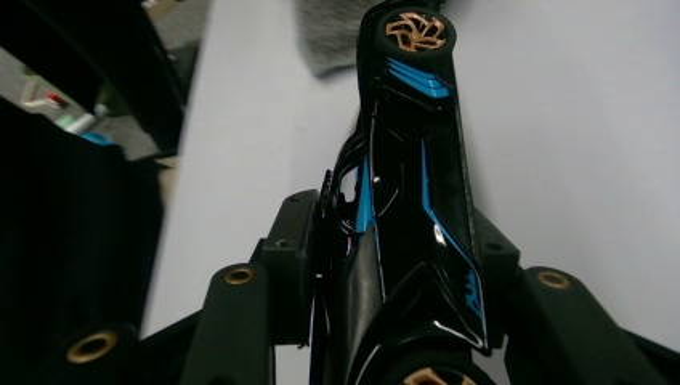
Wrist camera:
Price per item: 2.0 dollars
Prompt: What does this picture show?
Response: A black gripper is holding a glossy black toy car with blue accents and copper-coloured wheels above a white table.

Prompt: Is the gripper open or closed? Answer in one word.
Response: Closed

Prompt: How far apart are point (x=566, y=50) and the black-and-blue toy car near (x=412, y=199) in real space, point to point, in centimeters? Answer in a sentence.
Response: distance from point (x=566, y=50) to the black-and-blue toy car near (x=412, y=199) is roughly 16.1 centimeters

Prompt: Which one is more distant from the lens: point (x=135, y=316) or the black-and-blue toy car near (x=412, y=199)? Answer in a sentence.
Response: Seen from the camera, of point (x=135, y=316) and the black-and-blue toy car near (x=412, y=199) the further one is point (x=135, y=316).

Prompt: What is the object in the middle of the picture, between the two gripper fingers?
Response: It is a black toy car with blue markings.

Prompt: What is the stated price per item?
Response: 2.0 dollars

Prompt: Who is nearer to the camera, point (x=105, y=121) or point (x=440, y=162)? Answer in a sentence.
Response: Between point (x=105, y=121) and point (x=440, y=162), the one closer to the camera is point (x=440, y=162).

